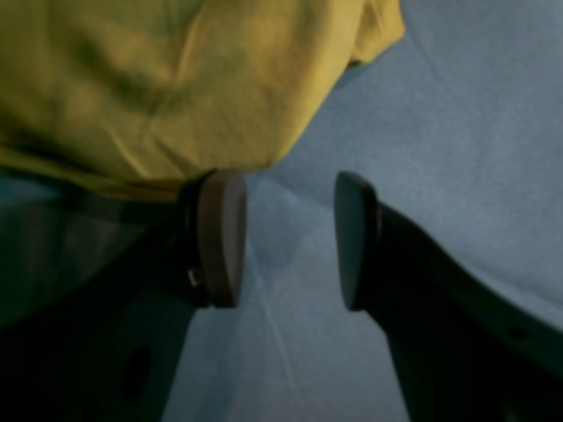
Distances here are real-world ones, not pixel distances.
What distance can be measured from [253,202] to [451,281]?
0.10 m

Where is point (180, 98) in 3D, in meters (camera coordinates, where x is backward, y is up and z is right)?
(-0.114, 0.039, -0.036)

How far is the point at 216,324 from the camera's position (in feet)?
0.48

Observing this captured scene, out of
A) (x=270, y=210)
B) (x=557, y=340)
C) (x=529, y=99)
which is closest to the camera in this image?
(x=557, y=340)

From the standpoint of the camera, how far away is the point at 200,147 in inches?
4.75

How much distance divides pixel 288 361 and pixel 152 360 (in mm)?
97

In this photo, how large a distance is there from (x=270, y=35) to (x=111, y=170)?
0.08 m

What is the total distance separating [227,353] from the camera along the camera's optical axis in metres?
0.15

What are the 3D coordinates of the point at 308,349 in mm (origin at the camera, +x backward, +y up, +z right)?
(-157, -68, 13)

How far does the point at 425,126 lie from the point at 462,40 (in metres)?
0.05

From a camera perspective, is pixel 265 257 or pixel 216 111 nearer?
pixel 216 111

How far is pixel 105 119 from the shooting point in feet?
0.38

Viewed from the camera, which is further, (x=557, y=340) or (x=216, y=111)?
(x=216, y=111)

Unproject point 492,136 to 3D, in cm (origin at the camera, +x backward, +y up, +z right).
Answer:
(-18.0, 4.2, 12.1)

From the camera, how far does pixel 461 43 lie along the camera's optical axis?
0.573 ft

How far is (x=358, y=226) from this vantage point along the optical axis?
0.09 m

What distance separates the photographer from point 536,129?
188 mm

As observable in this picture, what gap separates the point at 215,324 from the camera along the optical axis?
147 millimetres

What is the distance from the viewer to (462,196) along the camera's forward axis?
177 millimetres

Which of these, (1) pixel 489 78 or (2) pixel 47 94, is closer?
(2) pixel 47 94

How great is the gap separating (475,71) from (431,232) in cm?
9.4

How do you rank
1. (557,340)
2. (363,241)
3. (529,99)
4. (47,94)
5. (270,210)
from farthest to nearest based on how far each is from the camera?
1. (529,99)
2. (270,210)
3. (47,94)
4. (363,241)
5. (557,340)
